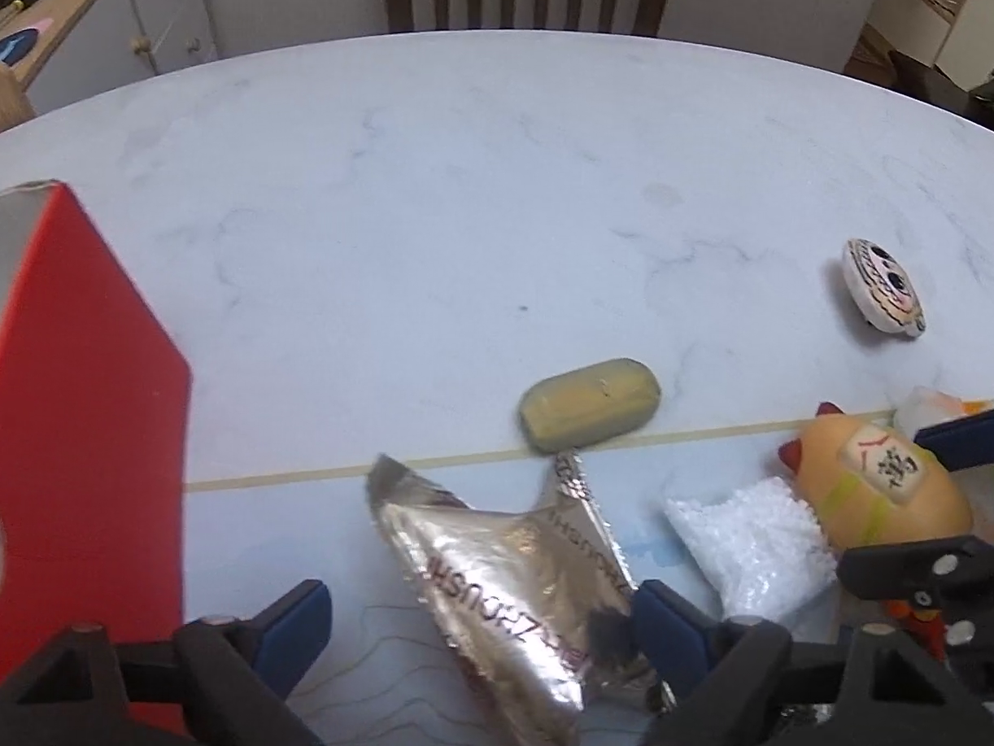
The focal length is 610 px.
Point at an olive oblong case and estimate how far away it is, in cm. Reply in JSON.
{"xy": [590, 403], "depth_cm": 21.1}
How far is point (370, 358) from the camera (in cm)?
23.6
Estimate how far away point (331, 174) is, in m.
0.28
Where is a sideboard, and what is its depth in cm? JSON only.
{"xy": [90, 2], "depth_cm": 38.7}
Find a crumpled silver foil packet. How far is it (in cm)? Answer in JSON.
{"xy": [515, 594], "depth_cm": 14.3}
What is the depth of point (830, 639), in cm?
19.6
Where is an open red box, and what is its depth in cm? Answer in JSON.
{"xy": [75, 416], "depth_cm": 13.8}
